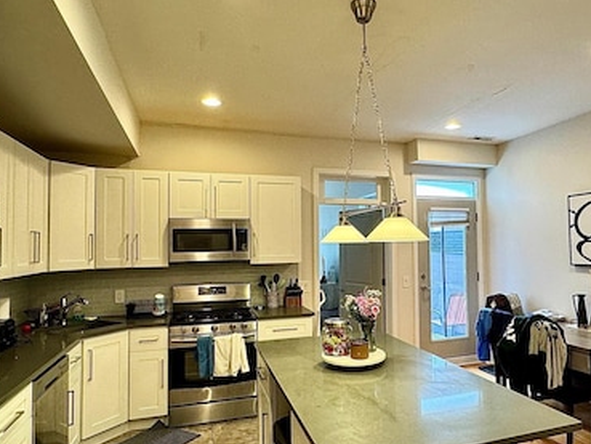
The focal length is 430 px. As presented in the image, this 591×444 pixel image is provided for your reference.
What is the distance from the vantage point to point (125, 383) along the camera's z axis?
3660 millimetres

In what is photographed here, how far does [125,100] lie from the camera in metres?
3.58

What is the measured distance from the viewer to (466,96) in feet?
12.0

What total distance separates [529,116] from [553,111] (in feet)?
0.72

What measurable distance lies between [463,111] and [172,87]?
262 cm

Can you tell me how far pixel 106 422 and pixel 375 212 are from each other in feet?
11.2

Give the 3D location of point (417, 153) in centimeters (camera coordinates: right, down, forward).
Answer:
(145, -80, 498)

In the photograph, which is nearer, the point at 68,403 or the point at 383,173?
the point at 68,403

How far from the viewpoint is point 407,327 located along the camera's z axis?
16.5 ft

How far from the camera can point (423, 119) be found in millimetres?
4296

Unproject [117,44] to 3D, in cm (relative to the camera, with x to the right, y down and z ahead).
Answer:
(-108, -110, 284)

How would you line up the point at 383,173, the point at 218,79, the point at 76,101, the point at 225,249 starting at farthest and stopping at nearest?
the point at 383,173 > the point at 225,249 > the point at 218,79 > the point at 76,101

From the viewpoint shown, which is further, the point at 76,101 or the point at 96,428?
the point at 96,428

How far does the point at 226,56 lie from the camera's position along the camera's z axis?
2.99m

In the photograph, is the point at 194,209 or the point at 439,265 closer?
the point at 194,209

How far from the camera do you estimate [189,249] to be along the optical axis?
414 cm

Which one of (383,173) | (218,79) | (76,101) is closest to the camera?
(76,101)

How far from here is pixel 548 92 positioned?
11.5 ft

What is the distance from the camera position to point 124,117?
3.46 m

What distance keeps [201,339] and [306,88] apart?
2244 millimetres

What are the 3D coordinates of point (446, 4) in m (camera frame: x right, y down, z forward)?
(0.82, -1.16, 2.27)

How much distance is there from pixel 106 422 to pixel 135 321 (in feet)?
2.62

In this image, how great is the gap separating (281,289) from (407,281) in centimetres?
155
